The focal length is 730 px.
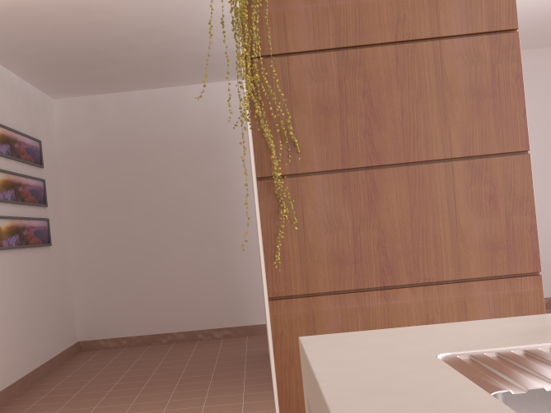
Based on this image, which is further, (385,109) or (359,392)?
(385,109)

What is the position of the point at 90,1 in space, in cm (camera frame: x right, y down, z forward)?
(-112, -124, 439)

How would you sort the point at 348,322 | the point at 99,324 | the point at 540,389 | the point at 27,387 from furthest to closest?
the point at 99,324 > the point at 27,387 > the point at 348,322 > the point at 540,389

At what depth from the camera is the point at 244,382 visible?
494 centimetres

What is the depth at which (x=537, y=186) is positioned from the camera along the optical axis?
7228 millimetres

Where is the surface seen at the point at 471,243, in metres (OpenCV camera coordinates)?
(0.64, 0.12, 2.44)

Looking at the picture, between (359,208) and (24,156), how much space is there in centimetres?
423

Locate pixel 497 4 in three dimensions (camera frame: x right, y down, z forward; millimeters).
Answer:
(720, -658, 2466)

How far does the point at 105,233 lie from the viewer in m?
7.09

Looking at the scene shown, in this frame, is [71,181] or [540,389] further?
[71,181]

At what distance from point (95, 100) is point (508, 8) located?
17.4 ft

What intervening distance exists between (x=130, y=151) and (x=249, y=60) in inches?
195

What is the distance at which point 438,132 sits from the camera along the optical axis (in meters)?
2.45

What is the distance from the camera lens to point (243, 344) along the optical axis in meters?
6.59

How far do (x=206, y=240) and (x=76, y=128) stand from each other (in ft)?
5.54

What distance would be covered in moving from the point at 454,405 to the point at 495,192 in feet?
5.43

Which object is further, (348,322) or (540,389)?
(348,322)

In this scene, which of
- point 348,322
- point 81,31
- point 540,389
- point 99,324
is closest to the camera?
point 540,389

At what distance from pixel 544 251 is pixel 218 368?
3.56 m

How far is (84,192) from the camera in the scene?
710 cm

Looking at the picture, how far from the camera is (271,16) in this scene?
8.02 ft

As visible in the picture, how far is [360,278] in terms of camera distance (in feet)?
7.96

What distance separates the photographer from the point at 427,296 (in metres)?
2.43
